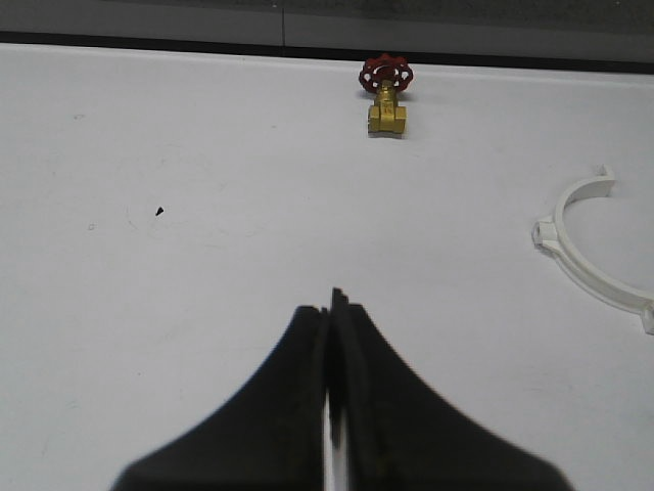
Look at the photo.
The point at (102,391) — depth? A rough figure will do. Close to 31 cm.
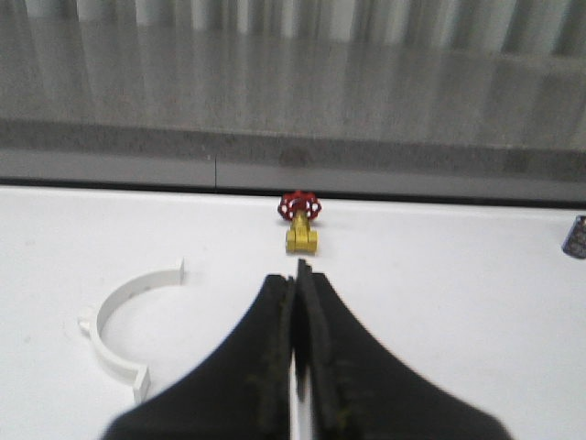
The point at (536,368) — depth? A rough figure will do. Close to 39 cm.
